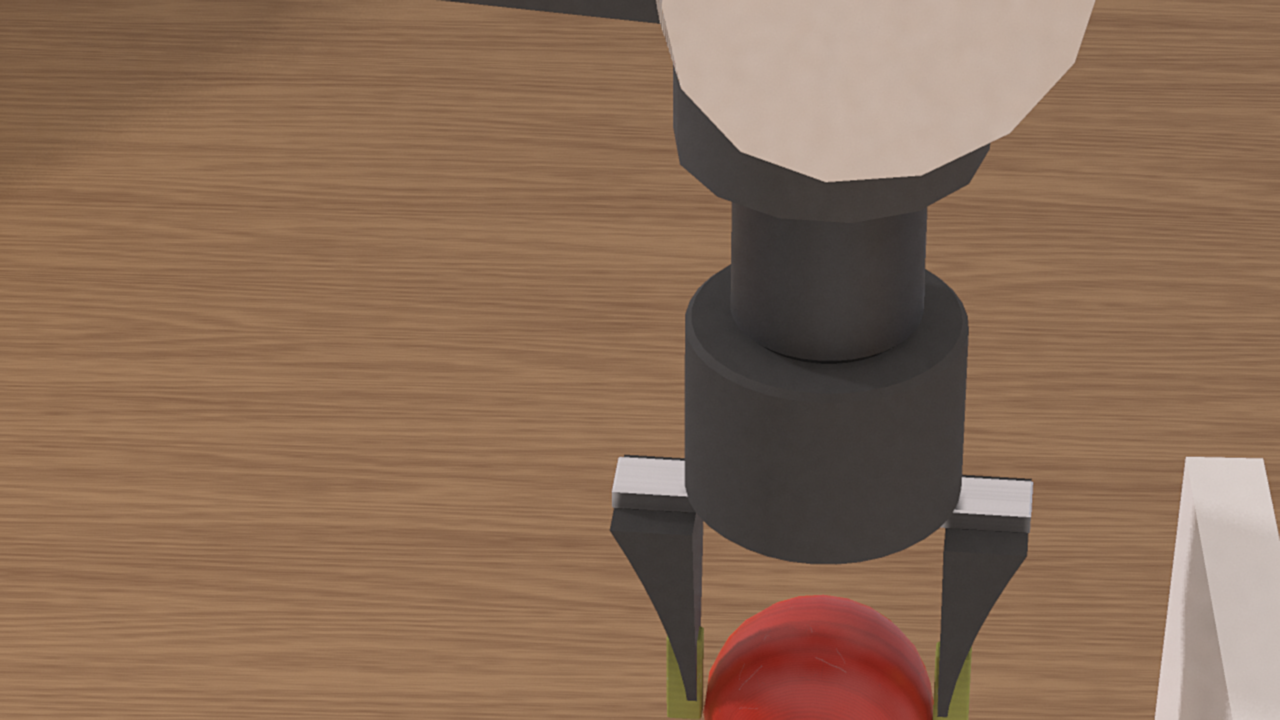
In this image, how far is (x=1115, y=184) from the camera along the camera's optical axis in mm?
3497

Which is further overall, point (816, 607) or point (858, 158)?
point (816, 607)

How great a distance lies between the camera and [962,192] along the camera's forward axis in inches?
137.04

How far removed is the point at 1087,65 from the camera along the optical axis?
12.017 ft

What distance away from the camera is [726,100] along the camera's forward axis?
0.94 m

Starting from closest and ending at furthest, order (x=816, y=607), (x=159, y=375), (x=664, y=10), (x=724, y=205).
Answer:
(x=664, y=10)
(x=816, y=607)
(x=159, y=375)
(x=724, y=205)

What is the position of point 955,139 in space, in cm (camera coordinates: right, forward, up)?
(7.2, 95.5, 5.0)

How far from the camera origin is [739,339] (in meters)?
1.03

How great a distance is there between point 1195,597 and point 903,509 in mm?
85

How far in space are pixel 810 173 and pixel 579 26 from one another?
2756 millimetres

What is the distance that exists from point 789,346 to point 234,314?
2306 millimetres

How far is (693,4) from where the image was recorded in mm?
925

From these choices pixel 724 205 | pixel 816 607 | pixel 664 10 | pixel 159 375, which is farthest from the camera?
pixel 724 205

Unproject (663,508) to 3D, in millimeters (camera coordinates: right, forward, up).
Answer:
(6, 1072, -38)

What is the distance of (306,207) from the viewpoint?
3.44 m

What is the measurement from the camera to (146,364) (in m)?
3.24

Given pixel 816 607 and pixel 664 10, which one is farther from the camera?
pixel 816 607

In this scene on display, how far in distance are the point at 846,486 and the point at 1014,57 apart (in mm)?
134

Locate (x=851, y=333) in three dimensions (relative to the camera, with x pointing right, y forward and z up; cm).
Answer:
(5.1, 101.8, 0.6)

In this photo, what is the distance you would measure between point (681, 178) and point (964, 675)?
2403mm

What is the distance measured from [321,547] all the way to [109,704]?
0.23m

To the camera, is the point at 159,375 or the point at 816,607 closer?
the point at 816,607

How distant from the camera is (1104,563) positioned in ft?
10.02
